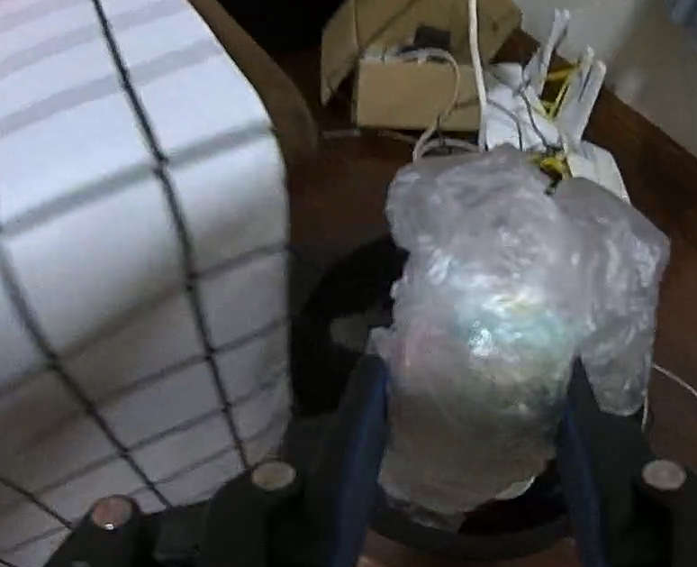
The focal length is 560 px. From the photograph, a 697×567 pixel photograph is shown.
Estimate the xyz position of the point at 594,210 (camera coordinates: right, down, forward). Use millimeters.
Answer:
(62, -18, 128)

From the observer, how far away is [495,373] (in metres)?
0.106

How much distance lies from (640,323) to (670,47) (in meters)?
0.805

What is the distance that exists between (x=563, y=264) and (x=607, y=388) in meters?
0.030

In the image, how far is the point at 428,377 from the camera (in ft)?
0.369

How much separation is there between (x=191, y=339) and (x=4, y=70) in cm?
10.9

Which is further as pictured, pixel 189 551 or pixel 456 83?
pixel 456 83

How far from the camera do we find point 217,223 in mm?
138

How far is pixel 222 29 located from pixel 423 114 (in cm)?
66.7

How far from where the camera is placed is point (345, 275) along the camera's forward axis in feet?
1.238

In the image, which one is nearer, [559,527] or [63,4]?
[63,4]

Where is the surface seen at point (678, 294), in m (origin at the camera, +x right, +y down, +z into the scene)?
(0.453, 0.023, 0.667)

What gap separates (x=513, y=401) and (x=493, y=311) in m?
0.019

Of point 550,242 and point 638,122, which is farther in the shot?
point 638,122

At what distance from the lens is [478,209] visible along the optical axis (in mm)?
126

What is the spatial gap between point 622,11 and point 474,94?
0.974ft

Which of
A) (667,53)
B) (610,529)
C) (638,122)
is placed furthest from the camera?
(638,122)

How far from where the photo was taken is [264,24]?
0.975 meters

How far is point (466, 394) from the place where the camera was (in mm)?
108

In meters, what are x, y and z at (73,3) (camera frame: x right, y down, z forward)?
(-0.113, -0.102, 0.175)

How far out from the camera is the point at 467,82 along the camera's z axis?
2.509ft

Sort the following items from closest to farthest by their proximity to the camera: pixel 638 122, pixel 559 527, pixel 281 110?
pixel 281 110, pixel 559 527, pixel 638 122

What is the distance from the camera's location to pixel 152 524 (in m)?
0.077
